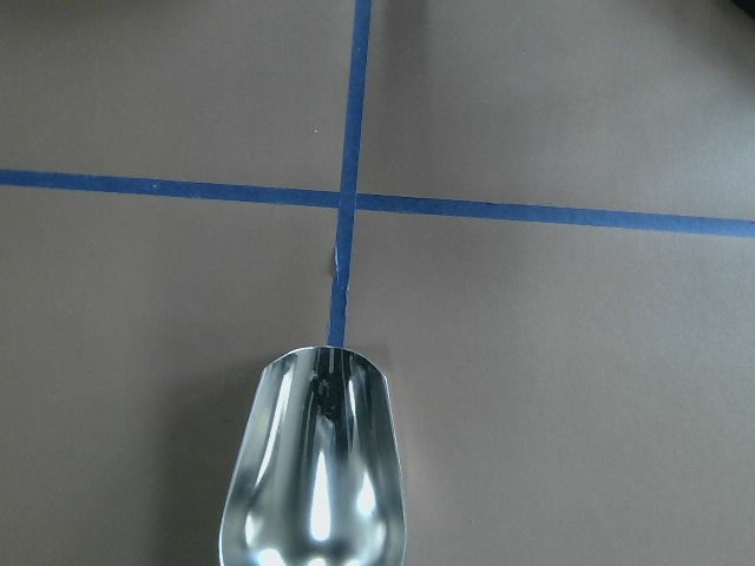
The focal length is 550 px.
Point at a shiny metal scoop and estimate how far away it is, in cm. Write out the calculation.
Position in the image: (315, 494)
Opposite edges: (238, 456), (396, 456)
Size in the image = 396 - 238 = 158 px
Actual size ≈ 8.8 cm
Depth = focal length × actual size / size in the image = 550 × 8.8 / 158 = 30.6 cm
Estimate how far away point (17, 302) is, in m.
0.333
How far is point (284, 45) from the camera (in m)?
0.340
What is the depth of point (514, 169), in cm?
33.5
